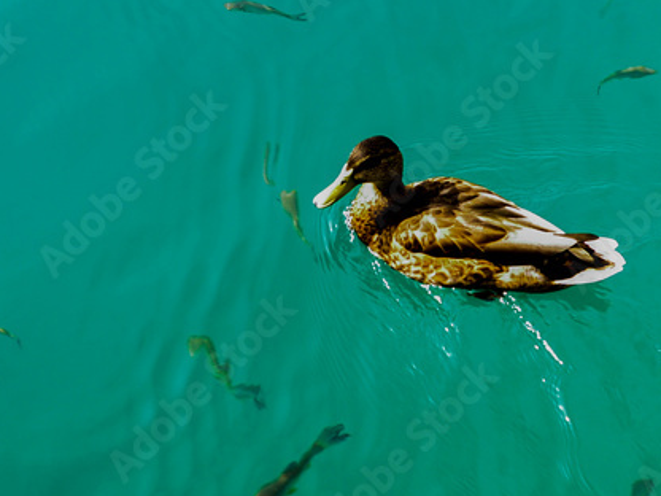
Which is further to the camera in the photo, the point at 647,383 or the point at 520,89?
the point at 520,89

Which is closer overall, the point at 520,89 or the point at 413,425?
the point at 413,425

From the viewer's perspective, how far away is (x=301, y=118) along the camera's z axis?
4.92 meters

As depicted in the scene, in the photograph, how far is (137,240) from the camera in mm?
4555

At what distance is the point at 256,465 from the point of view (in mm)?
3895

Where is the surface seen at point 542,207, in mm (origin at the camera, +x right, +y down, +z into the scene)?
(1019, -203, 4635)

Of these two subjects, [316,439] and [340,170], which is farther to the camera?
[340,170]

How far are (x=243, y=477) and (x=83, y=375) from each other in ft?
2.86

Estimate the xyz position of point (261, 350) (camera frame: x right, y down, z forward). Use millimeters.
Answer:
(-309, 445, 4195)

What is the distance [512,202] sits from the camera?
14.9ft

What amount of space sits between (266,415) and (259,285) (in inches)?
25.8

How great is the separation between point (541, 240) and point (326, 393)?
1.12m

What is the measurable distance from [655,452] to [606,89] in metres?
1.99

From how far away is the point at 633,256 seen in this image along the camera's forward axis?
4437 mm

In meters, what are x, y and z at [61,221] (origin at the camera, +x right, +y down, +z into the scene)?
(-1.34, -0.13, 4.62)

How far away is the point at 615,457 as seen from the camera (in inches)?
156

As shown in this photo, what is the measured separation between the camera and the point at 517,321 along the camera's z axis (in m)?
4.26

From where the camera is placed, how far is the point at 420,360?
4.21 meters

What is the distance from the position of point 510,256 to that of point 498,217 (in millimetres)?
204

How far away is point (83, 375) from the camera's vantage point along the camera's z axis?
13.7 ft

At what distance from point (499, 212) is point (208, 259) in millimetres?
1362
